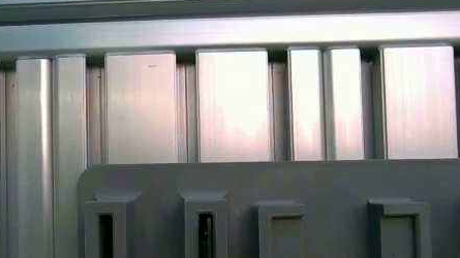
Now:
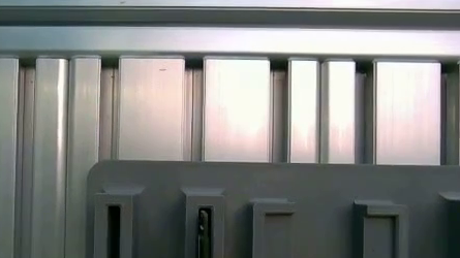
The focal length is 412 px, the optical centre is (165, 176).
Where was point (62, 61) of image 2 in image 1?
[44, 61]
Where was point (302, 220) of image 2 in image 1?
[311, 222]
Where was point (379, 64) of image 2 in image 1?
[386, 50]
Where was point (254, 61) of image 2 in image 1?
[251, 53]
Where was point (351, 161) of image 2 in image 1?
[361, 157]
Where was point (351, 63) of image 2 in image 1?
[356, 50]
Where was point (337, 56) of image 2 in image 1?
[340, 43]
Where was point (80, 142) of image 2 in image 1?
[66, 148]
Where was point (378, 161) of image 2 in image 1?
[390, 155]
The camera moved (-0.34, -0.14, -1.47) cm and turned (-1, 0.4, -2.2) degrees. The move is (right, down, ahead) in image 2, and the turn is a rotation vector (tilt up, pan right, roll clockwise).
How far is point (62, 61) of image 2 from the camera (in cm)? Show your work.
Match in image 1: (44, 61)
Lens distortion: small
With the camera's turn undone = (44, 61) rotated by (1, -0.4, 2.2) degrees = (45, 48)
Parallax in x = 45 - 62 = -17 px
Pixels from centre = 45 - 165 = -120 px
Depth = (focal length * move right - pixels from centre * move ahead) / parallax = (412 * (-0.34) - (-120) * (-1.47)) / (-17) = (-140.08 - 176.4) / (-17) = -316.48 / (-17) = 18.6 cm
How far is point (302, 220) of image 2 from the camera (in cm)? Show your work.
Match in image 1: (311, 222)
Lens distortion: small
With the camera's turn undone = (311, 222) rotated by (1, -0.4, 2.2) degrees = (306, 220)
Parallax in x = 306 - 302 = 4 px, too small to triangulate
Estimated depth ~ 18.2 cm
